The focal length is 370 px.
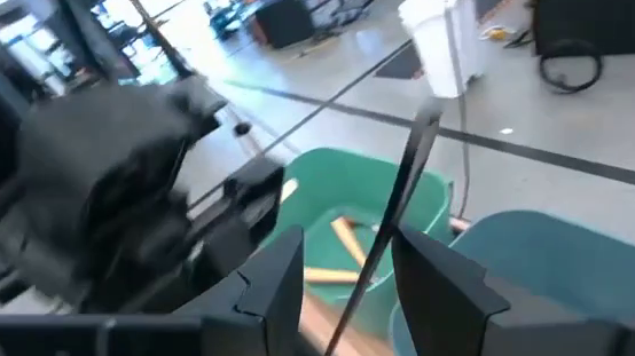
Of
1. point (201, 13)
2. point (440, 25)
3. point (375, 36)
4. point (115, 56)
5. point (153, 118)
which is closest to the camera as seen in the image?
point (153, 118)

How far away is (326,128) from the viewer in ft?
9.033

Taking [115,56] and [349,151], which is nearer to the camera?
[349,151]

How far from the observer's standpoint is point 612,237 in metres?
0.288

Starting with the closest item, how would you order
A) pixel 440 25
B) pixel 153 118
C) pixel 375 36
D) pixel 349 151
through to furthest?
pixel 153 118
pixel 349 151
pixel 440 25
pixel 375 36

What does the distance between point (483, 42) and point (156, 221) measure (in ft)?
9.835

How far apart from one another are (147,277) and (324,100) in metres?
3.022

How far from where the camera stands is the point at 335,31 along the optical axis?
443.4 cm

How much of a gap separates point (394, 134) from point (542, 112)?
79.7 centimetres

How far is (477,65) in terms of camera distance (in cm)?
237.3

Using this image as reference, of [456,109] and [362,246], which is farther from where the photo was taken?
[456,109]

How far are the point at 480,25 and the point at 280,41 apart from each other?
8.070 ft

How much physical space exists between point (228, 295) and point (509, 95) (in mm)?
2373

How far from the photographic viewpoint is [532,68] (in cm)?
220.0

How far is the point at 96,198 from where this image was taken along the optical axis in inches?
5.33

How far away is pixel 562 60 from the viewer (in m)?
2.080

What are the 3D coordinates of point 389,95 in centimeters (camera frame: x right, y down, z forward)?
(52.6, -60.7, 272.5)

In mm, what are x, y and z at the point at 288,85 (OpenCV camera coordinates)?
(-296, -939, 3750)

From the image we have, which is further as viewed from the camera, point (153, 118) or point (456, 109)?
point (456, 109)

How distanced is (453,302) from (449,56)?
232.2 cm

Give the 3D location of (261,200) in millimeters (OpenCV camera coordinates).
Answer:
(-33, 13, 220)

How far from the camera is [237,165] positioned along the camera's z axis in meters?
2.709

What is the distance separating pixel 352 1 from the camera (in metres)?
4.692
